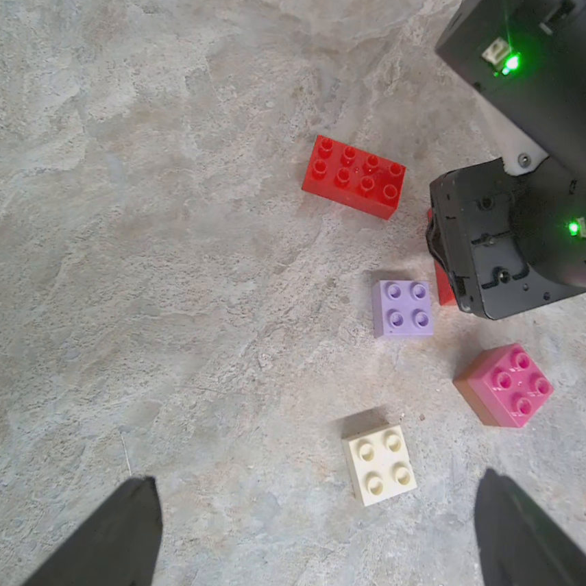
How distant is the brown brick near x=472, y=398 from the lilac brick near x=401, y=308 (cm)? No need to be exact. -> 6 centimetres
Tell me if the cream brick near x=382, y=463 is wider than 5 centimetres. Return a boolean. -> false
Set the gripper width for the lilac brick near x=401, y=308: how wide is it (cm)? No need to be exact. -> 4 centimetres
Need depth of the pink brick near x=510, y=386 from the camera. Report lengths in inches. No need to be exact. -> 10 inches
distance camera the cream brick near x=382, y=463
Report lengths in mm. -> 247 millimetres
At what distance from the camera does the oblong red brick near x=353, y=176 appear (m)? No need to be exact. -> 0.29 metres
